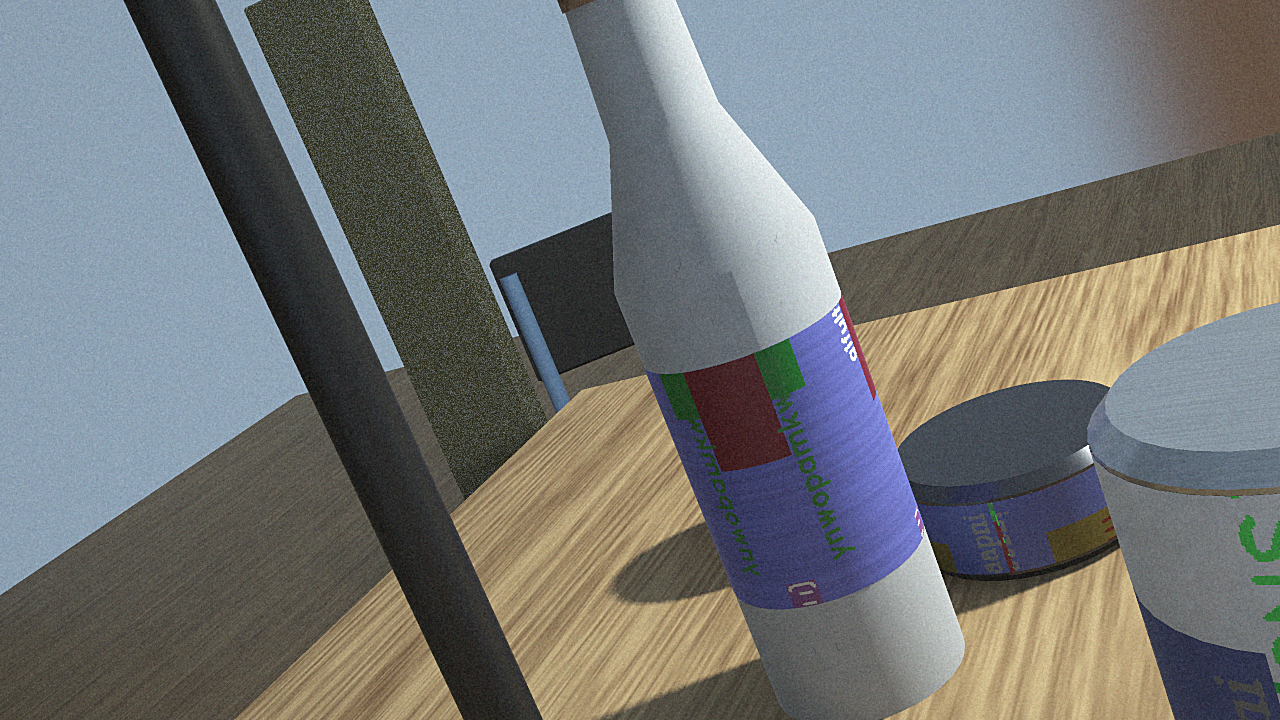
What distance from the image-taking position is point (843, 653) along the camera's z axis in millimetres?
377

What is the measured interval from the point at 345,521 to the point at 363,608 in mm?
3601

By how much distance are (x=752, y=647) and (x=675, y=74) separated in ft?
0.656

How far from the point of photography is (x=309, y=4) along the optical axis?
10.275ft

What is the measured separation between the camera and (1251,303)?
0.565 metres

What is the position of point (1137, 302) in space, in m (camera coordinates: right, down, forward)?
(0.230, -0.027, 0.617)

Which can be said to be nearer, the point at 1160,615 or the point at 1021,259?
the point at 1160,615

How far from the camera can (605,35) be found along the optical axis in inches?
13.68

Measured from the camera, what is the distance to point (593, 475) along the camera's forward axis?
678 millimetres

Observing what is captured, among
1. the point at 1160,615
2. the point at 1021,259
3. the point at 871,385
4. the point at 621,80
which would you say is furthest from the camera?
the point at 1021,259

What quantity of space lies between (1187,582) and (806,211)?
184mm

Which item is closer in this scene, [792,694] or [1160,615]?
[1160,615]

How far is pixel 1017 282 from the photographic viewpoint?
3828 millimetres

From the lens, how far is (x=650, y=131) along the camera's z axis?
0.352 meters

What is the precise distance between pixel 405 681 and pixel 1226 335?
380 millimetres

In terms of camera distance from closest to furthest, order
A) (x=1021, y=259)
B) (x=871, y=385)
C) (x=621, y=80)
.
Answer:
(x=621, y=80)
(x=871, y=385)
(x=1021, y=259)

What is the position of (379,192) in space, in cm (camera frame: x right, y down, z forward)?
(-63.7, -40.9, 326.3)

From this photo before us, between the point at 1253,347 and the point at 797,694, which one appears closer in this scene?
the point at 1253,347

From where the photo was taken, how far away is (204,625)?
3.690m

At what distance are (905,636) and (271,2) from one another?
309.3cm

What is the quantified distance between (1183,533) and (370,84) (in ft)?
10.215

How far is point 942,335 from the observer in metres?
0.678

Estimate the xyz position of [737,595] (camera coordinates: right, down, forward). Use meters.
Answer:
(0.029, 0.070, 0.394)
